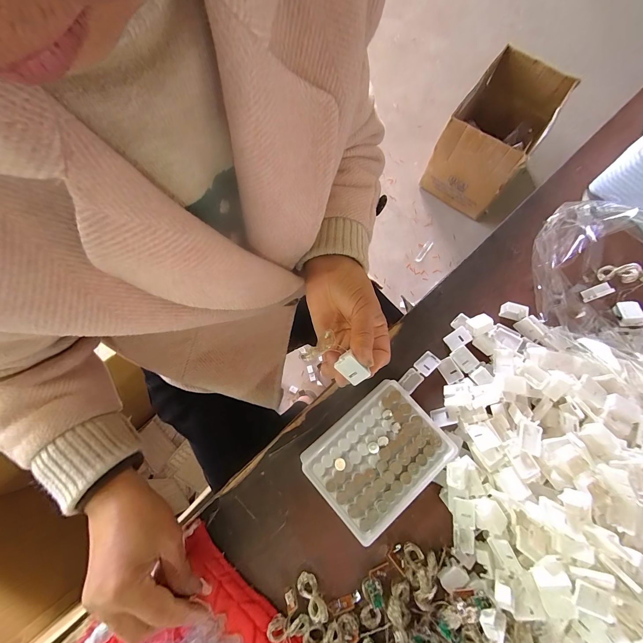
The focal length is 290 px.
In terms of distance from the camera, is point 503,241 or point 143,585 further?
point 503,241

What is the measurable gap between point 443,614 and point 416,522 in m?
0.073

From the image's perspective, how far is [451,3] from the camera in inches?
54.86

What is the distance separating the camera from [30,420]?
263 millimetres

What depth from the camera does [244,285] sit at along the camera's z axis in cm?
23.1

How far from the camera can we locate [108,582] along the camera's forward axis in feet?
0.741

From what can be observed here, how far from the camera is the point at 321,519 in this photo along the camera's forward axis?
0.313 metres

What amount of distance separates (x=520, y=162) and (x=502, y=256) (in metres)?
0.769

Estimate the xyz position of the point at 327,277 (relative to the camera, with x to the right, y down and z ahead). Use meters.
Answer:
(0.006, -0.043, 0.286)

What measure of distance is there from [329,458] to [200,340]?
0.748 feet

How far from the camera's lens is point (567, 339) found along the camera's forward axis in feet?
1.063

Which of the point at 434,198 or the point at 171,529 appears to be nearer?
the point at 171,529

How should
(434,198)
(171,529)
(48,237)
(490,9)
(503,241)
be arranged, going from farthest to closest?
(490,9) → (434,198) → (503,241) → (171,529) → (48,237)

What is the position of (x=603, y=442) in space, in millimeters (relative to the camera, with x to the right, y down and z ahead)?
(250, 107, 260)

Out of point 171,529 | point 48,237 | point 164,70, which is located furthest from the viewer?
point 171,529

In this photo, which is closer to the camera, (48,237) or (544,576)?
(48,237)

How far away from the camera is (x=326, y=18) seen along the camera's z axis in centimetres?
19.2

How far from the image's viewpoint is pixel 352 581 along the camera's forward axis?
29.6 cm

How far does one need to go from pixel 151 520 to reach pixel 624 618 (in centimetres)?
40.0

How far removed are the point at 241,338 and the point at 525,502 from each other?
14.02 inches

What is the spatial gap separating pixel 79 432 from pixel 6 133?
253 mm

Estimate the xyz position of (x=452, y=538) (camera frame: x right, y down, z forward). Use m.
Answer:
(0.135, 0.223, 0.301)

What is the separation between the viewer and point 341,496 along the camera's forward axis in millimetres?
287
